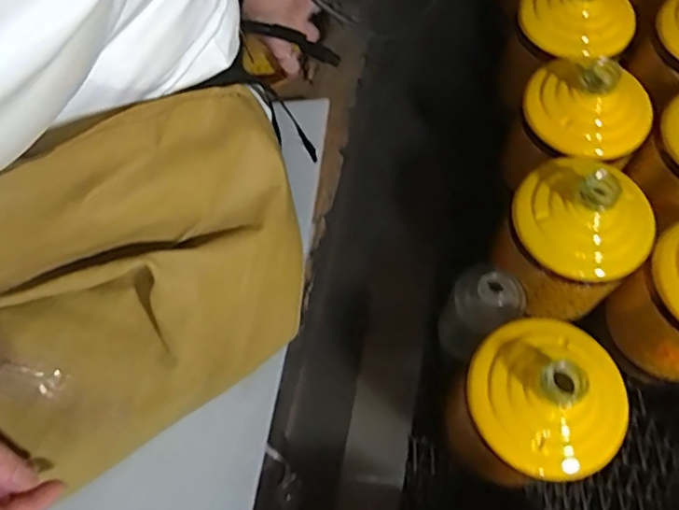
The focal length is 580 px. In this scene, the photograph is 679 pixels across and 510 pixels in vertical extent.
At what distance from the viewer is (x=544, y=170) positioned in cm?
43.1

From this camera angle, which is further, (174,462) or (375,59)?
(375,59)

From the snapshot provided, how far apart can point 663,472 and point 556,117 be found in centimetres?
29.5

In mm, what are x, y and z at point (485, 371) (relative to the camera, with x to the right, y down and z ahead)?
(93, 74, 371)

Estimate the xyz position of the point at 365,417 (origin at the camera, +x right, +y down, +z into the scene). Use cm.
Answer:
(2.3, 14.3, 51.7)

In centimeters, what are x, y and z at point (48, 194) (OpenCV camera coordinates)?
(-15.7, -3.2, 31.5)

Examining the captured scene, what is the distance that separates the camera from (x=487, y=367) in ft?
1.218

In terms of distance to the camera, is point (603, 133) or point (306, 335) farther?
point (306, 335)

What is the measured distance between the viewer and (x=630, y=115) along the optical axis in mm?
451

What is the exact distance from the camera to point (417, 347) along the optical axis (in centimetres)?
51.5

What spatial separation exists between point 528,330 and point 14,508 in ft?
1.064

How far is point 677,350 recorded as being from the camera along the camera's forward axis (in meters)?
0.416

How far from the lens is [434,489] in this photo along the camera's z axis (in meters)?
0.465

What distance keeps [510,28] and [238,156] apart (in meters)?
0.429

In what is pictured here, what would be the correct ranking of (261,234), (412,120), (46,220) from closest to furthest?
1. (46,220)
2. (261,234)
3. (412,120)

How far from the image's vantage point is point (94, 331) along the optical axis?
15.11 inches

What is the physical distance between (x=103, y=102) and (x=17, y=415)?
0.740 ft

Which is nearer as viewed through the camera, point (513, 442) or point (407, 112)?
point (513, 442)

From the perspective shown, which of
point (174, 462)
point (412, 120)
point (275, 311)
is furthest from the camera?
point (412, 120)

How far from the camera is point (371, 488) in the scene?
1.992 feet

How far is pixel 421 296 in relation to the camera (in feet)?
1.752

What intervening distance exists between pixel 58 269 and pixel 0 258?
0.104 ft

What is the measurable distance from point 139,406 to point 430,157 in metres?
0.379
